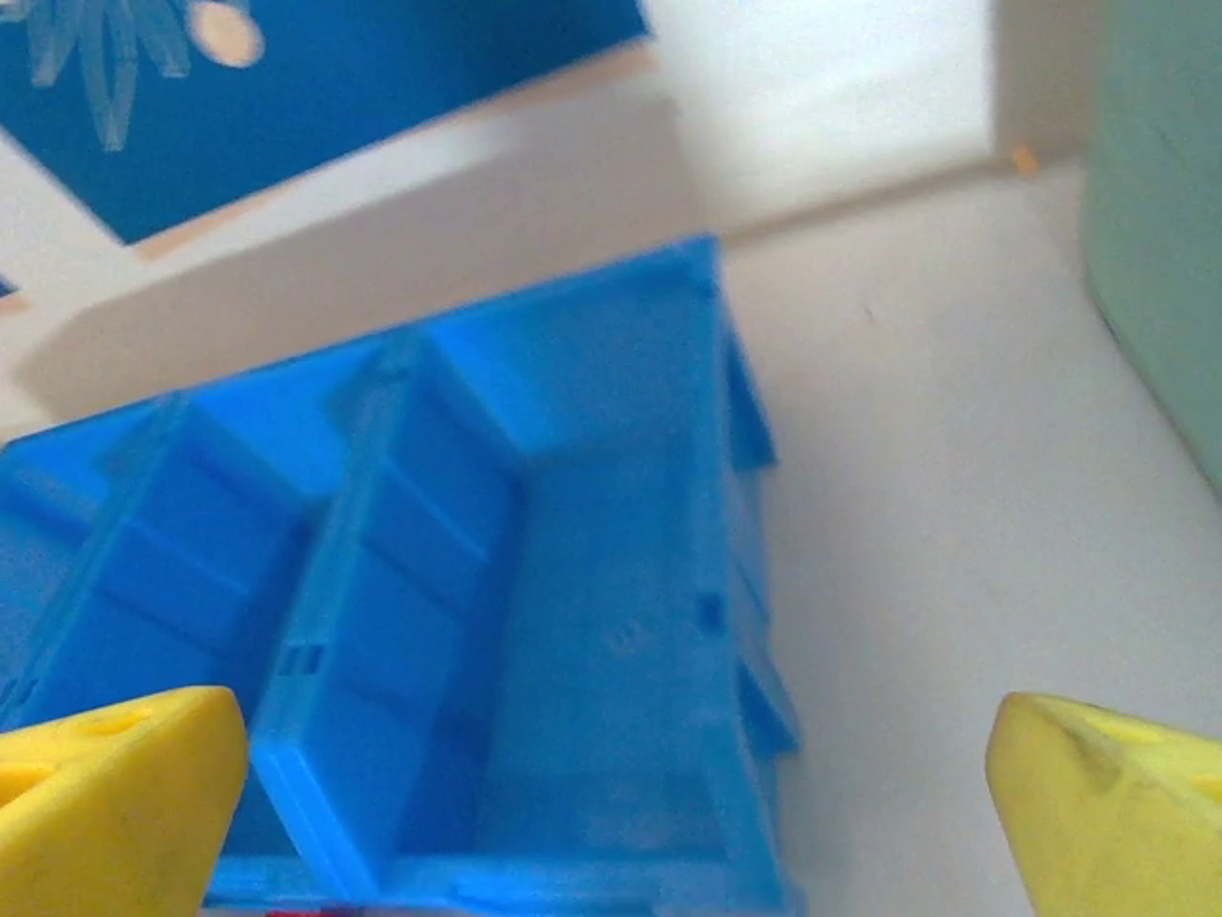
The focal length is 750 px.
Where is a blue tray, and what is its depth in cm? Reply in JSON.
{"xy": [516, 702], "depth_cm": 34.0}
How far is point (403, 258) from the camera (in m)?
0.545
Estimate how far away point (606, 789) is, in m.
0.300
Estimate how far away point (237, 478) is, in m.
0.426
